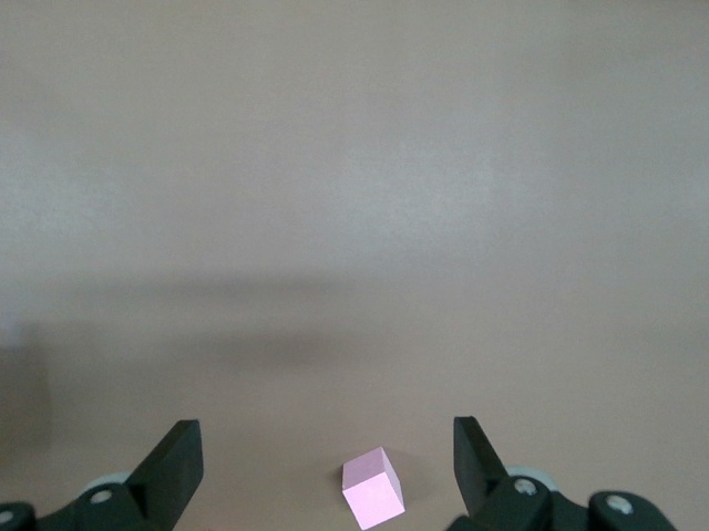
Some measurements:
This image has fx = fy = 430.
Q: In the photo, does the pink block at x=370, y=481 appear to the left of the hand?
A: no
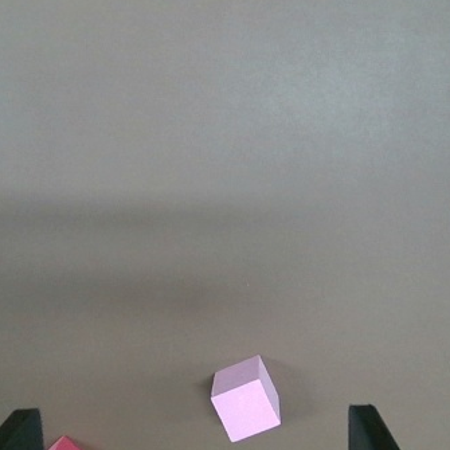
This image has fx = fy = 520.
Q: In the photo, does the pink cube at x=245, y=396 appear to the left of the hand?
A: no
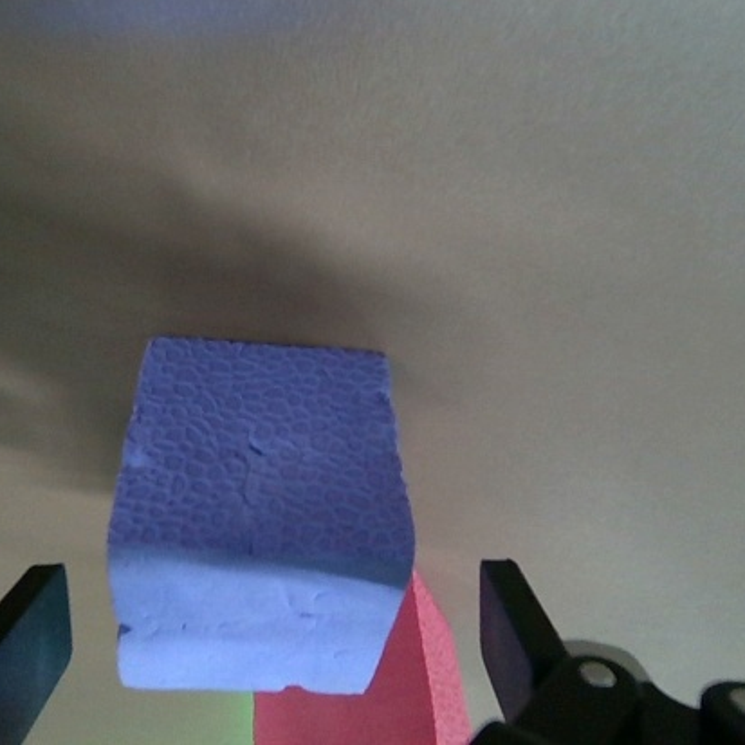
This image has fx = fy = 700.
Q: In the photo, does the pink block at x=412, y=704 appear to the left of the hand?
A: no
